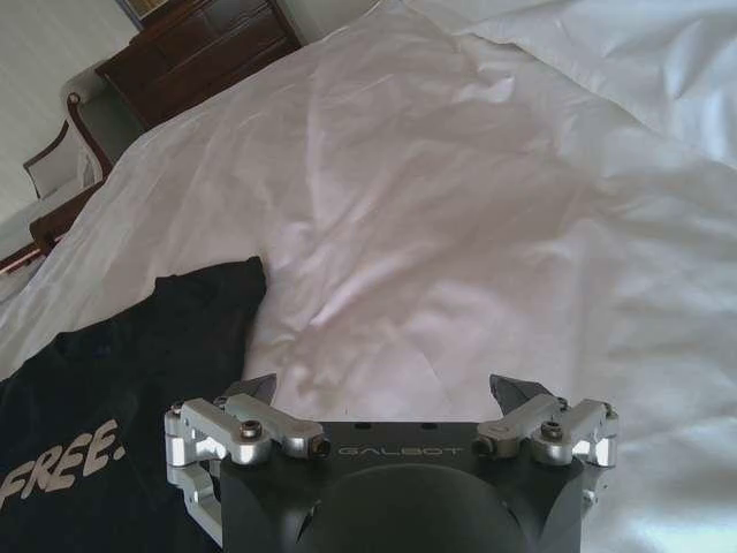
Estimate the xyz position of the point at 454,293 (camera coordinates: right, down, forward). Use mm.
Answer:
(68, 9, 337)

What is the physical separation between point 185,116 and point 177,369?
1162 millimetres

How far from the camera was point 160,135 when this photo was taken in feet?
4.52

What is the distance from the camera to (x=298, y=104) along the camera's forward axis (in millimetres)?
905

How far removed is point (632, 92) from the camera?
365mm

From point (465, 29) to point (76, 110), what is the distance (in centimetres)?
268.3

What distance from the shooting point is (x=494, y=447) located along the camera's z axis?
0.12 metres

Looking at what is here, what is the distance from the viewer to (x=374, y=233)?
0.47 meters

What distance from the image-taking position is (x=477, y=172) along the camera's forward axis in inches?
18.14

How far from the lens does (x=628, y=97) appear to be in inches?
14.79

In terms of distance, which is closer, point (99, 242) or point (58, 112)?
point (99, 242)

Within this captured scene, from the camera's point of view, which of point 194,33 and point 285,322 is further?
point 194,33

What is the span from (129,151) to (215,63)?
60.96 inches

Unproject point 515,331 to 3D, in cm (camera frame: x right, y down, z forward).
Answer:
(9.9, 3.3, 29.3)

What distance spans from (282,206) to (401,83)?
27.5 cm

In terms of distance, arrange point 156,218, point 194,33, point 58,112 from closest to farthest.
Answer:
point 156,218 → point 194,33 → point 58,112

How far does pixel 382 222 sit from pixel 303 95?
1.933ft

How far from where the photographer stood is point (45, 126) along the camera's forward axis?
3.30 metres

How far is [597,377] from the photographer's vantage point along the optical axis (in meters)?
0.25

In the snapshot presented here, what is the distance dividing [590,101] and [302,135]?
46.4 cm

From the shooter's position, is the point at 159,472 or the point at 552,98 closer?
the point at 159,472

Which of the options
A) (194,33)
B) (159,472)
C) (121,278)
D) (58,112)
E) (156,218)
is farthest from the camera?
(58,112)

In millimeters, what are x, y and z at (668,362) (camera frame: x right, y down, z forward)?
(159, 42, 232)
